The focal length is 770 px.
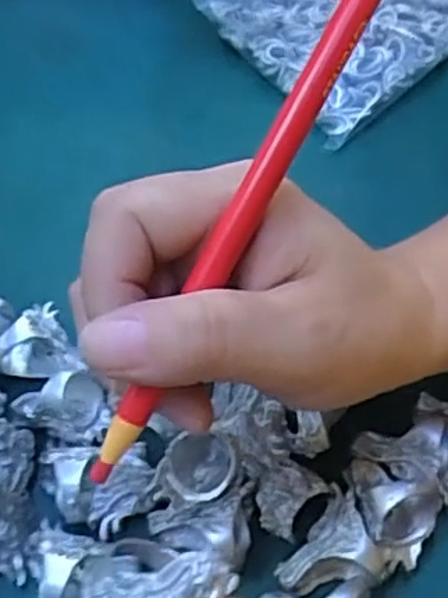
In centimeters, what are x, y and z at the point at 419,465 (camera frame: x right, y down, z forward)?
(7.1, 6.0, 27.8)

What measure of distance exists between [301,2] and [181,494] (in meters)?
0.269

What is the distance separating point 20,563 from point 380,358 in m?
0.154

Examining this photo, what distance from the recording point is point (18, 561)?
27.9cm

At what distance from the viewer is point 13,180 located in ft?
1.270

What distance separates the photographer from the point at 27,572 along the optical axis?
280mm

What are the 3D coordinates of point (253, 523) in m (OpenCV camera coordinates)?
(0.011, 0.082, 0.286)

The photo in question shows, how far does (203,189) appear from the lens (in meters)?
0.197

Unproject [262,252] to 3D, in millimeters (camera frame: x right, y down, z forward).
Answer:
(10, -12, 199)

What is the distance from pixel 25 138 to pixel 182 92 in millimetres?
88

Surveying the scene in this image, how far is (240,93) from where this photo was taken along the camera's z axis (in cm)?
41.6

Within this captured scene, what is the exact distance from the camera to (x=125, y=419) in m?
0.201

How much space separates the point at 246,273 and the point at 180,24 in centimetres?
28.8

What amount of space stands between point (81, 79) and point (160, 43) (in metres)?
0.050

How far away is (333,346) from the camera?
0.195m

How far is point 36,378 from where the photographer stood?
0.323 metres

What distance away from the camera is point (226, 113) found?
1.361 ft
